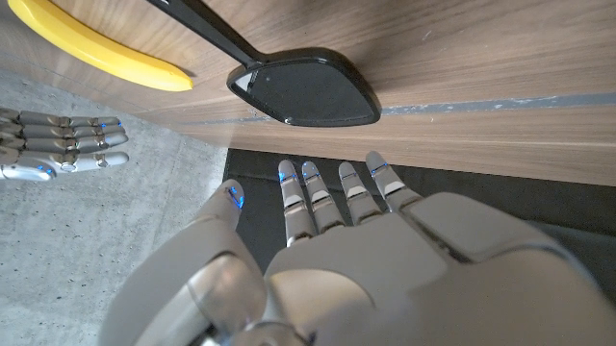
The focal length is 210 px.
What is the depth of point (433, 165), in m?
0.443
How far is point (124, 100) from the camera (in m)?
0.574
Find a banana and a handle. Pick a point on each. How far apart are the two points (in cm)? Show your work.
Banana: pixel (125, 62), depth: about 27.0 cm
Handle: pixel (227, 41), depth: about 20.1 cm
Offset in the image plane: about 15.4 cm
Depth offset = 27.0 - 20.1 = 6.9 cm
Straight-line distance = sqrt(offset in the image plane^2 + depth offset^2) = sqrt(15.4^2 + 6.9^2) = 16.9 cm
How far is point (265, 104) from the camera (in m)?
0.322
